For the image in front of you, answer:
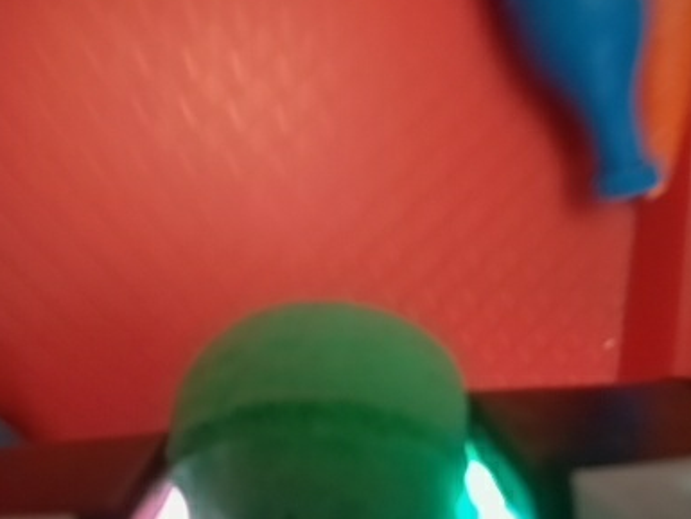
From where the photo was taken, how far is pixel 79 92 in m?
0.14

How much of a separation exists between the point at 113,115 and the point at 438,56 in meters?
0.08

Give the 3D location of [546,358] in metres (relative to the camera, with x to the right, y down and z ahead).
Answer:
(0.059, 0.029, 0.174)

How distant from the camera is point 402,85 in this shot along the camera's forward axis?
15.4 centimetres

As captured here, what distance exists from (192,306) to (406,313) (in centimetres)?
5.7

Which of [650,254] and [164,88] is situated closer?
[164,88]

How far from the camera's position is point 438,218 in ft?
0.53

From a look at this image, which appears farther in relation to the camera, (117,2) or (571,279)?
(571,279)

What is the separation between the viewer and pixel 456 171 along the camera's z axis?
0.16 meters

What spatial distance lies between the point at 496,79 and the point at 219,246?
0.283 ft

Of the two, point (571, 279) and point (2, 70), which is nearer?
point (2, 70)

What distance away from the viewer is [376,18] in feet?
0.49

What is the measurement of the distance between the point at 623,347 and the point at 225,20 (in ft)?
0.48

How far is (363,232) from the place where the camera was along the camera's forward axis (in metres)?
0.16

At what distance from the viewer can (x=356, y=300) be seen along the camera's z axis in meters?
0.16

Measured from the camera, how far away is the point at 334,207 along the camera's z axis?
15.4 centimetres

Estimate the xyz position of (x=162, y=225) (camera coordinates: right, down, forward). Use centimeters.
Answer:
(-4.5, -0.8, 14.3)

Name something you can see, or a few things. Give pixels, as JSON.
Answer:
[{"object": "green ball", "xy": [316, 449]}]
